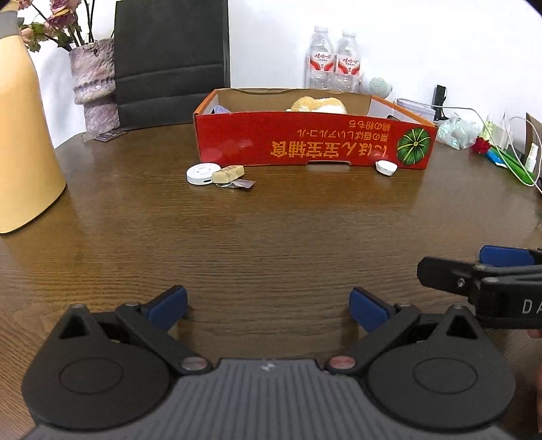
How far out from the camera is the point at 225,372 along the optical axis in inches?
2.23

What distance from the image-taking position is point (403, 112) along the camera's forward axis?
362 mm

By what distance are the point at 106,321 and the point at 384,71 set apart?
721mm

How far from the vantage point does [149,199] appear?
0.252 meters

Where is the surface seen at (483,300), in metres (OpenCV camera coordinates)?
(0.097, 0.032, 0.083)

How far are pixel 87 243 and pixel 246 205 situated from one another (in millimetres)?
161

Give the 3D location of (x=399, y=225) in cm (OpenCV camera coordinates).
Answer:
(12.3, -0.4, 22.2)

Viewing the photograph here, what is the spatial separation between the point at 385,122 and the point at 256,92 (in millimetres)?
271

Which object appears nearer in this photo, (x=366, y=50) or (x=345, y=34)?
(x=345, y=34)

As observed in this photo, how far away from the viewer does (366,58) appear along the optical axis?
0.501 m

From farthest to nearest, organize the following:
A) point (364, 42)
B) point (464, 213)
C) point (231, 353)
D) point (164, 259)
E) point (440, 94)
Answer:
1. point (440, 94)
2. point (364, 42)
3. point (464, 213)
4. point (164, 259)
5. point (231, 353)

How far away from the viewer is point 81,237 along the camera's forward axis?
7.92 inches

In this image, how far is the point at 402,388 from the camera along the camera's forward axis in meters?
0.046

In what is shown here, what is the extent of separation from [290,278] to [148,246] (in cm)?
11.9

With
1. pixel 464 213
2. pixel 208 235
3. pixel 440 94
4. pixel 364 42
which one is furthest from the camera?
pixel 440 94

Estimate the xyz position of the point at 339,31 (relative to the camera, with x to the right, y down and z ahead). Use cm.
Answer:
(16.4, -47.5, 45.8)

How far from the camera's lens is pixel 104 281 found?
0.163 m

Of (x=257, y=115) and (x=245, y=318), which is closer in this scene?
(x=245, y=318)

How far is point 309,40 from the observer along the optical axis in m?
0.477

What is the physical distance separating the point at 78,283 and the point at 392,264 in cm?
25.2

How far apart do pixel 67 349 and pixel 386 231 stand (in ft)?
0.767

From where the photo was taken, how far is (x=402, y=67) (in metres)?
0.507

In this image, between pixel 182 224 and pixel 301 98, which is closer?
pixel 182 224
